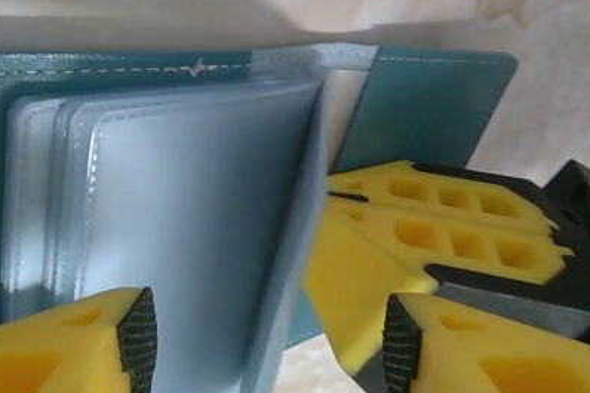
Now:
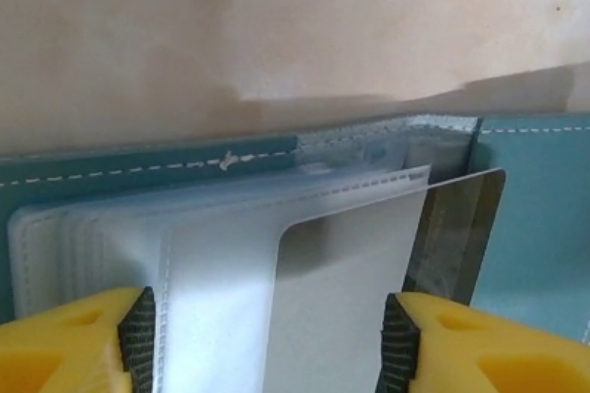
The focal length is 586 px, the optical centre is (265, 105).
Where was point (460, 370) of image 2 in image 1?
on the gripper
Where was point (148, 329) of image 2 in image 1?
on the gripper
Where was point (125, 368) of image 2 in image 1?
on the gripper
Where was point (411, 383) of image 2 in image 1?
on the gripper
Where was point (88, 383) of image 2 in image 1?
on the gripper
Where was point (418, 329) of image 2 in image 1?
on the gripper
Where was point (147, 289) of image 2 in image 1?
on the gripper
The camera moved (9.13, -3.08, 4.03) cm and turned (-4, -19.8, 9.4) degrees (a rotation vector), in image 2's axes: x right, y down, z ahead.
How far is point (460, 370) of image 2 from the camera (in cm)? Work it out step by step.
Match in image 1: it moves with the camera, so can't triangulate
Depth ≈ 6.5 cm
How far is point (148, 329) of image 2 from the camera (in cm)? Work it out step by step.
Match in image 1: it moves with the camera, so can't triangulate
Depth ≈ 8.9 cm
